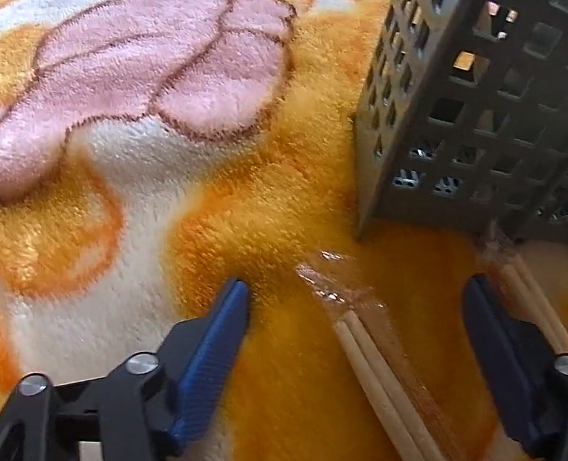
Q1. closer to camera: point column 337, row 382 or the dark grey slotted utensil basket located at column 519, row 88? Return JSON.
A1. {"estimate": "dark grey slotted utensil basket located at column 519, row 88"}

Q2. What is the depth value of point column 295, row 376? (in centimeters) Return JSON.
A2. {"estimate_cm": 11.0}

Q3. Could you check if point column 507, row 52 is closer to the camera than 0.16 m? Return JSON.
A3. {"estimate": true}

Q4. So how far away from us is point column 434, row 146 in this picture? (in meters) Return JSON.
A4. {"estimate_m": 0.111}

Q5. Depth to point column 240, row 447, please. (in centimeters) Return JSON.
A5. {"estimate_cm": 9.7}

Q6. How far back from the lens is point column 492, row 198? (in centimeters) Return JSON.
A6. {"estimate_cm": 12.4}

